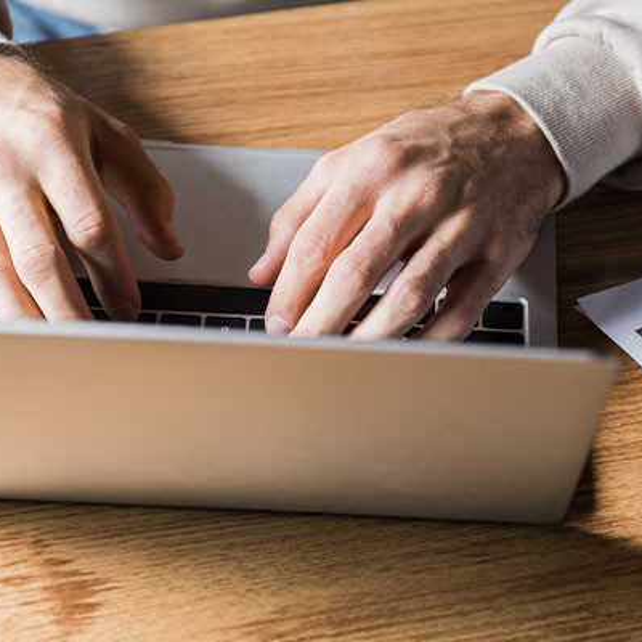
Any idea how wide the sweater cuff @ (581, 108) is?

69 mm

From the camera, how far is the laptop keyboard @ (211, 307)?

629 mm

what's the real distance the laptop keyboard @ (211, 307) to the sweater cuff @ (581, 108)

192 mm

